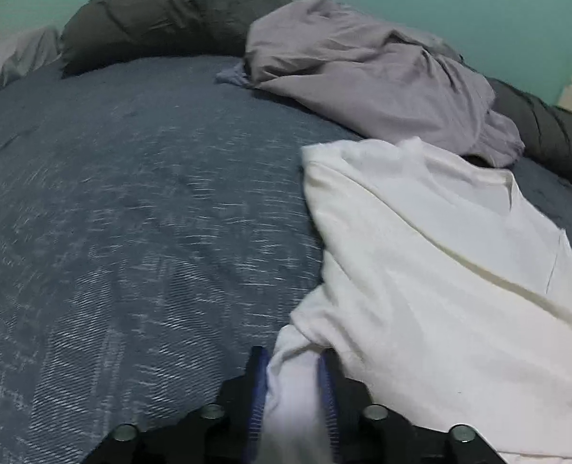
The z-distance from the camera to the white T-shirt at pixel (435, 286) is 6 inches.
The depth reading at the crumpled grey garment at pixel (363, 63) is 15 inches.
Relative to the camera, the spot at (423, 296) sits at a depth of 6 inches.
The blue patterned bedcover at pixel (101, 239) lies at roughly 6 inches from the camera.
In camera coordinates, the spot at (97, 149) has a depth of 9 inches.
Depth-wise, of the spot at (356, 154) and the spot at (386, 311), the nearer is the spot at (386, 311).
